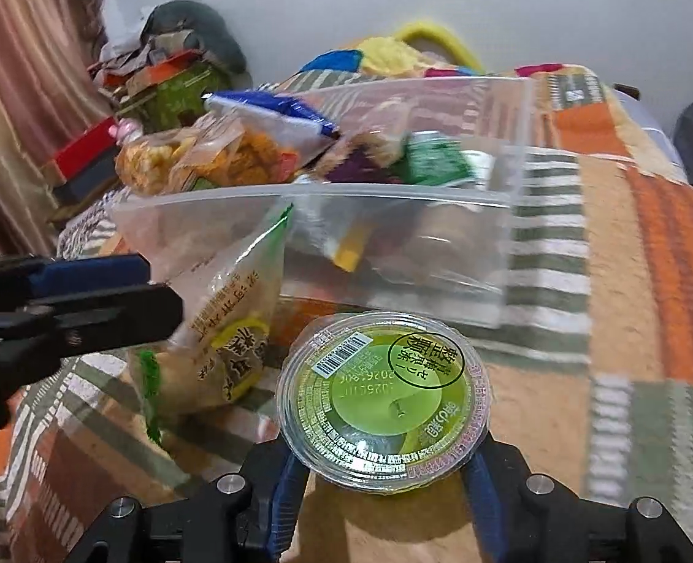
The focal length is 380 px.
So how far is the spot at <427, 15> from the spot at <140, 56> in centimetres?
around 131.3 centimetres
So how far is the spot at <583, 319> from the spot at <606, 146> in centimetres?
around 39.0 centimetres
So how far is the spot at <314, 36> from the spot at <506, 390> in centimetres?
around 173.4 centimetres
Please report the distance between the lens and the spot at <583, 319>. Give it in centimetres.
around 14.5 centimetres
